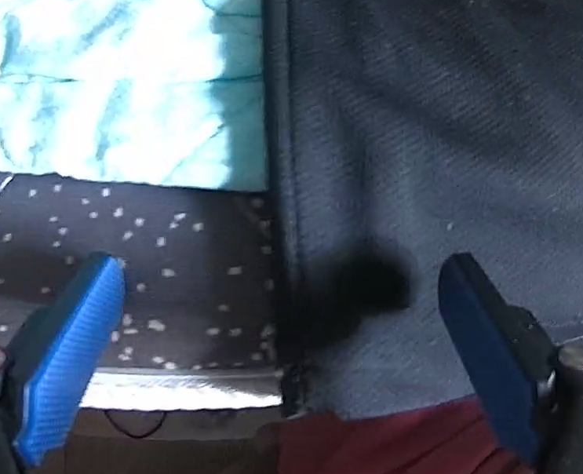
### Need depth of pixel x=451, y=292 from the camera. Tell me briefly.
104 mm or so.

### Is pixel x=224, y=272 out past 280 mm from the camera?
no

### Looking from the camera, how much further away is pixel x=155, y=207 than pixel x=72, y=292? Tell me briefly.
The gap is 24 mm.

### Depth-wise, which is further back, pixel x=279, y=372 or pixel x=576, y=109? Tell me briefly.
Pixel x=576, y=109 is the more distant one.

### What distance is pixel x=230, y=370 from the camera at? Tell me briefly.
Pixel x=230, y=370 sits about 111 mm away.

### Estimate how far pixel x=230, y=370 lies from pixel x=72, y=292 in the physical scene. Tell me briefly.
~40 mm

